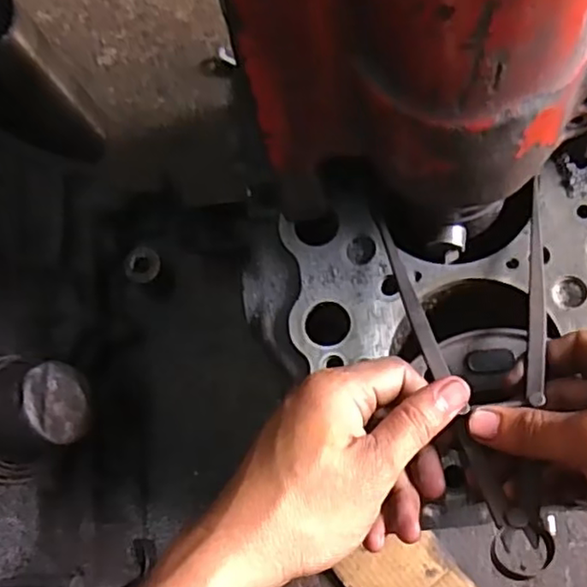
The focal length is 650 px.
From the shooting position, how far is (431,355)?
31.8 cm

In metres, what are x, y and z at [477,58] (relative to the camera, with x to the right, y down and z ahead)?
(0.058, -0.070, 0.212)

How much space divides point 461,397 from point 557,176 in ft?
0.51

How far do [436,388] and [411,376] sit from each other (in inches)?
0.79

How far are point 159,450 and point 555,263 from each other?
1.520 ft

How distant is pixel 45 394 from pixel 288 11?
35.5cm

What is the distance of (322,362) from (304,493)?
0.394ft

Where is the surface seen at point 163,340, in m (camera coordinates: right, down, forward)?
(-0.133, 0.055, 0.705)

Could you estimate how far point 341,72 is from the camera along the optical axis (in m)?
0.26

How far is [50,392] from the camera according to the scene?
1.634 ft

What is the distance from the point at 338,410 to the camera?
0.27m

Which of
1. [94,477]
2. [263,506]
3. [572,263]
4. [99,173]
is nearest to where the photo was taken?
[263,506]

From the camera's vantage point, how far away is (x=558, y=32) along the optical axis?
0.21 meters

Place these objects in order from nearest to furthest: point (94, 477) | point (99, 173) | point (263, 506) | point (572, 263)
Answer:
point (263, 506) < point (572, 263) < point (94, 477) < point (99, 173)

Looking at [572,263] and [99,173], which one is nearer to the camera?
[572,263]

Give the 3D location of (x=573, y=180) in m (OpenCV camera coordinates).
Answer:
(0.157, -0.061, 0.362)

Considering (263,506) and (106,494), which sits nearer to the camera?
(263,506)

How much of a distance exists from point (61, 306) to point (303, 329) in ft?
1.15

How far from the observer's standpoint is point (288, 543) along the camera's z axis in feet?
0.79

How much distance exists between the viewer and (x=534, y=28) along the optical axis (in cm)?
20.2

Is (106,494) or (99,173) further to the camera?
(99,173)

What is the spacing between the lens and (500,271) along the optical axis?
1.169 ft

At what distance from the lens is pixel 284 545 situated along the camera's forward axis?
24.0cm
